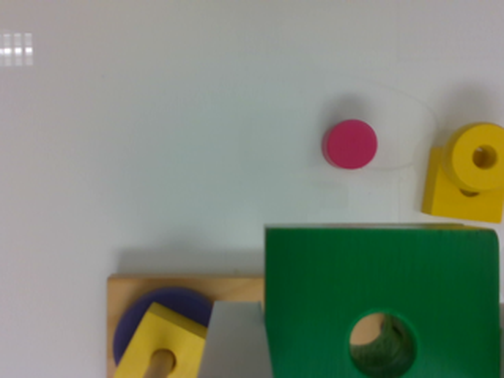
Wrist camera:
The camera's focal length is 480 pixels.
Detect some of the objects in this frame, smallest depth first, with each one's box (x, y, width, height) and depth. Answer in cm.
yellow square block: [115, 302, 91, 76]; 30.6 cm
blue disc: [113, 287, 100, 78]; 32.6 cm
pink cylinder: [323, 120, 55, 50]; 33.2 cm
yellow ring: [443, 123, 61, 69]; 33.9 cm
yellow square block: [422, 148, 82, 76]; 34.1 cm
wooden peg board: [107, 276, 158, 102]; 34.3 cm

